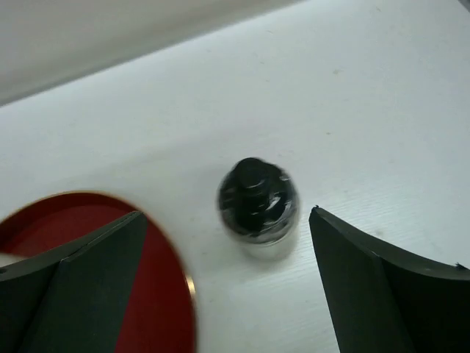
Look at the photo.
With respect to the gripper tips, the lateral displacement of the red tray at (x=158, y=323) is 2.8 inches left.
